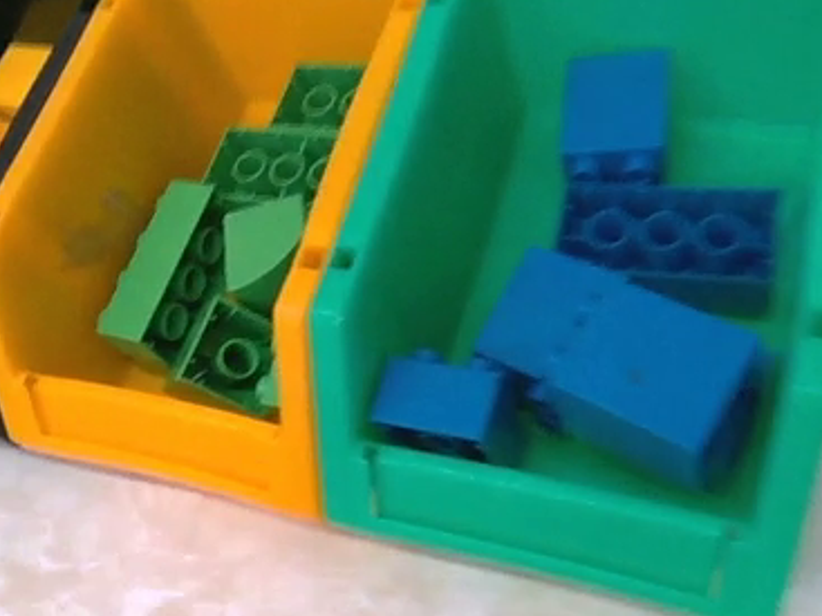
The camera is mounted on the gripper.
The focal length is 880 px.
### With pixel columns counted from the left edge, is the yellow-orange bin at (207, 21)'s column minus the centre column negative or positive?
Negative

### Which would need a smaller patch of clear table to be put down, the blue brick at (614, 90) or the yellow-orange bin at (207, 21)?
The blue brick

### If one were laid flat on top of the other, which could end up completely hidden from above, the yellow-orange bin at (207, 21) or the blue brick at (614, 90)?
The blue brick

